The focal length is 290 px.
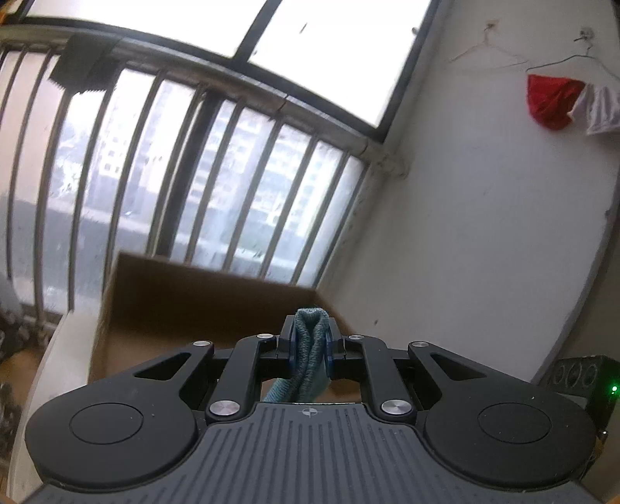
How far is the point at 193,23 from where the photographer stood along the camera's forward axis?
23.09 inches

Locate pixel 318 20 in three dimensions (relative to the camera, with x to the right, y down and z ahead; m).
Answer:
(0.032, -0.746, 0.697)

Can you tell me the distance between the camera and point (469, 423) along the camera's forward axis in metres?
0.05

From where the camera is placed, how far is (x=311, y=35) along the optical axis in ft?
2.33

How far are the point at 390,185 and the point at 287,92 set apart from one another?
47.4cm

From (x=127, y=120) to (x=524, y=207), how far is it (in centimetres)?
99.9

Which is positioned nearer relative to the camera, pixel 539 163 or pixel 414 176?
pixel 539 163

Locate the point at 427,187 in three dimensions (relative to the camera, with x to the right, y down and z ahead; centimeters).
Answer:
(37.4, -22.1, 84.7)

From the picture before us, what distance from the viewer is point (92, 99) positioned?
20.51 inches

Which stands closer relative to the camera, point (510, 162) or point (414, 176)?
point (510, 162)

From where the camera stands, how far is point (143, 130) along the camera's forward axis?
0.61m

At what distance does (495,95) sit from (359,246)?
0.69 meters

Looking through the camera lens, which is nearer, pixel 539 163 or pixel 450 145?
pixel 539 163

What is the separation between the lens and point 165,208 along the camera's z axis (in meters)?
0.71

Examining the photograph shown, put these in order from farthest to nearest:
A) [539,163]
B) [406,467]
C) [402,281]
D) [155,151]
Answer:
[402,281] → [155,151] → [539,163] → [406,467]

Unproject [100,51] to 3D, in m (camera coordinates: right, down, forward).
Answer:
(-0.516, -0.508, 0.440)

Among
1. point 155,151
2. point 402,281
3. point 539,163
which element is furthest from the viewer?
point 402,281

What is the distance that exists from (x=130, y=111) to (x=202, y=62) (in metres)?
0.22

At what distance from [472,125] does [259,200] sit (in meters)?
0.67

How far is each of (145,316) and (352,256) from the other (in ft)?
2.50

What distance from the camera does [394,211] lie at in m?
0.96

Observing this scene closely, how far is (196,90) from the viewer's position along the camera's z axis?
24.13 inches

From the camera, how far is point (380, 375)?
75 millimetres
